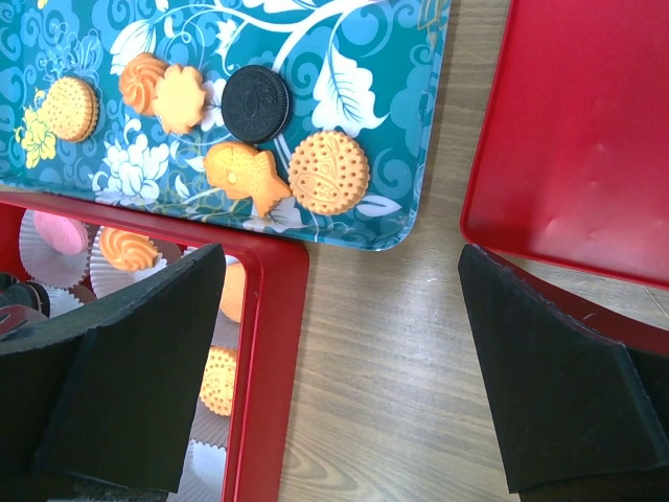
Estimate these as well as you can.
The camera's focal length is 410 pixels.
- Turn the image a quarter turn anticlockwise: which of the black cookie located at (256,96) or the pink cookie located at (66,234) is then nearer the left-hand edge?
- the black cookie
- Nudge the round dotted cookie located at (328,175) a little leftward in the picture: are the flower-shaped cookie located at (180,93) and the round dotted cookie located at (328,175) then further apart or closer together?
- closer together
- A tray lid slides in from the camera's right side. Which is hidden first: the pink cookie located at (66,234) or the round dotted cookie located at (328,175)?
- the round dotted cookie
- Between the pink cookie located at (66,234) and the flower-shaped cookie located at (180,93), which has the smaller pixel column number, counting from the image's left edge: the flower-shaped cookie located at (180,93) or the pink cookie located at (66,234)?
- the pink cookie
- A scan reads the image's pixels row by row starting from the top. Which does it reach first, the pink cookie located at (66,234) or the black cookie located at (256,96)?
- the black cookie
